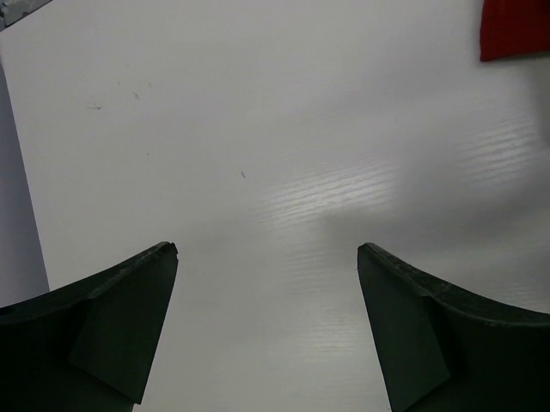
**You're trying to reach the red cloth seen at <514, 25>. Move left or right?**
Right

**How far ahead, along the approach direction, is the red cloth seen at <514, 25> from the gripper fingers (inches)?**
~5.9in

